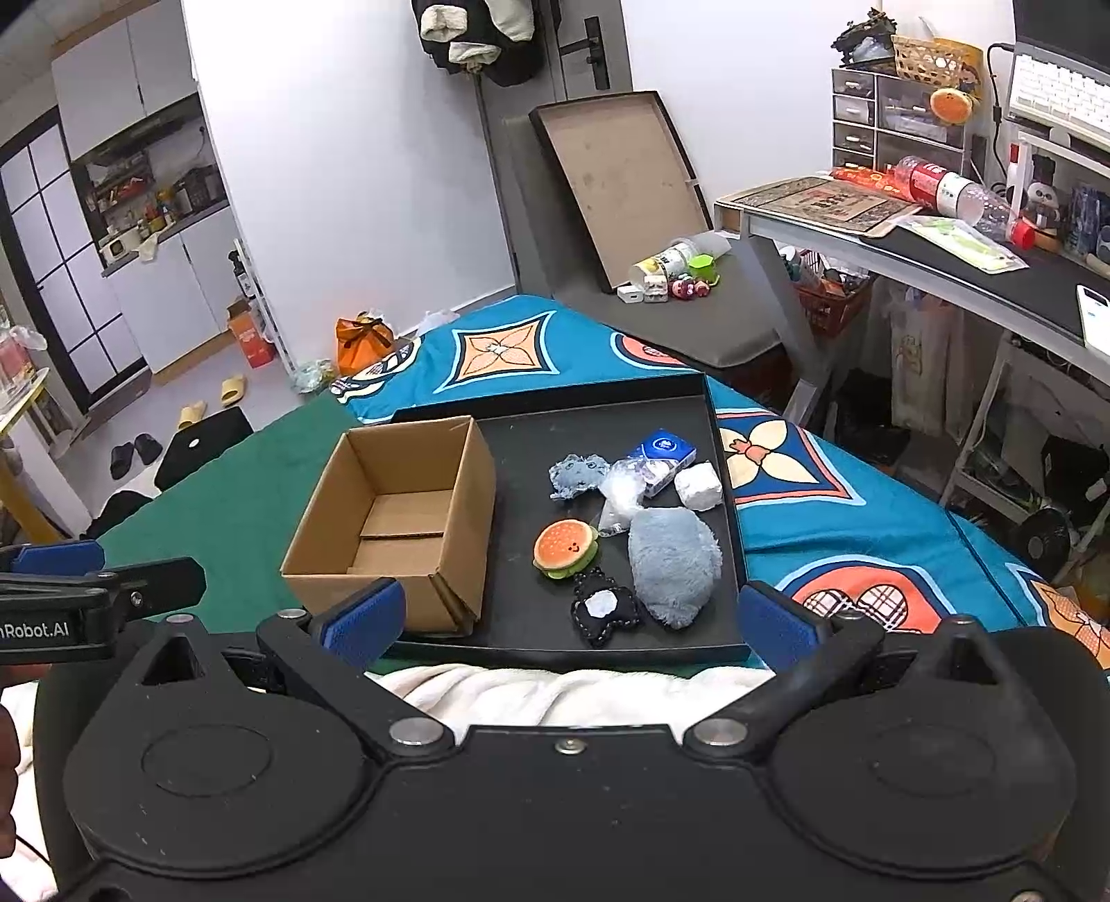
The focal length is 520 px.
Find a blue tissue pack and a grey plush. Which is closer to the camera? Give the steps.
Blue tissue pack: pixel (664, 452), depth ≈ 51.6 cm
Grey plush: pixel (672, 549), depth ≈ 37.1 cm
Comparison: 37.1 < 51.6
Answer: grey plush
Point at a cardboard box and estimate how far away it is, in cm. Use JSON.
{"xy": [402, 499], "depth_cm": 55.0}
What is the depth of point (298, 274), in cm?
141.7
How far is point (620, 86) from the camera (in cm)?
100.7
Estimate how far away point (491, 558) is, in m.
0.484
